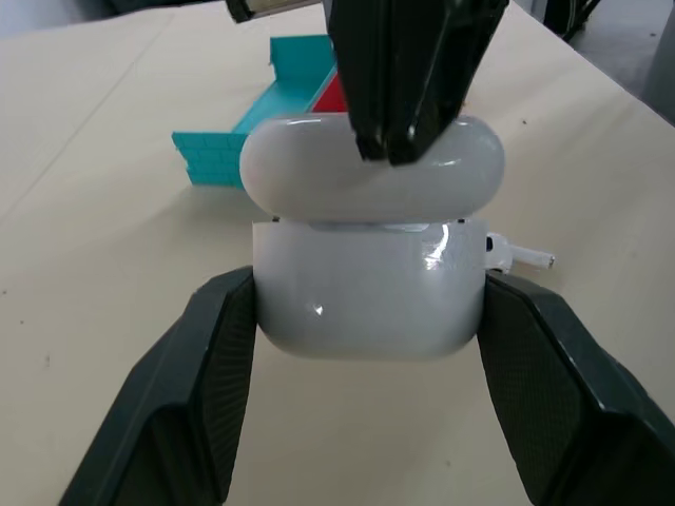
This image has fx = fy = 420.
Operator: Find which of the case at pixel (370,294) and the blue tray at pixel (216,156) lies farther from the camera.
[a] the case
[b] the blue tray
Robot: b
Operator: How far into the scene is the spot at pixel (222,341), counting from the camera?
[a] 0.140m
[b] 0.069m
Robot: b
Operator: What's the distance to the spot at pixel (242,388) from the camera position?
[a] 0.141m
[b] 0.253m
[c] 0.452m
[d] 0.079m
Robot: d
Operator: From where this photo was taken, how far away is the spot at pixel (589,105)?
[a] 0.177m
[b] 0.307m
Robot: b
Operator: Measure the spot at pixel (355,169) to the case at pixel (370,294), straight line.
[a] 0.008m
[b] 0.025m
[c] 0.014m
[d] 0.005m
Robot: b
